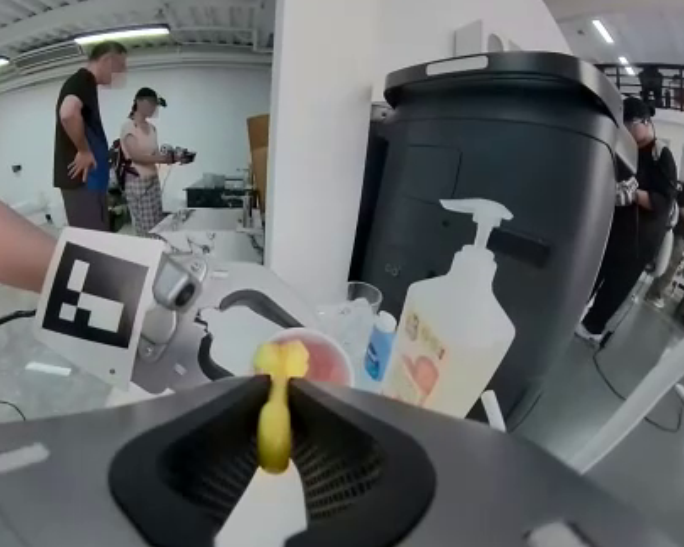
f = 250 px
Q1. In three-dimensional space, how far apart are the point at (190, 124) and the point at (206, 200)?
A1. about 227 cm

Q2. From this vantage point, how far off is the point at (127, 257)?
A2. about 11 cm

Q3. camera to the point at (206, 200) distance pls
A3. about 142 cm

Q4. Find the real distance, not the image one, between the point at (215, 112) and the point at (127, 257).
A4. about 372 cm

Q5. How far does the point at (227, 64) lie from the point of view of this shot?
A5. about 253 cm

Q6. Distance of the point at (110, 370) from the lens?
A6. about 10 cm

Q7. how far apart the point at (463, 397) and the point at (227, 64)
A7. about 405 cm

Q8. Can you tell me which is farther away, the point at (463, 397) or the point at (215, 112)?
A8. the point at (215, 112)

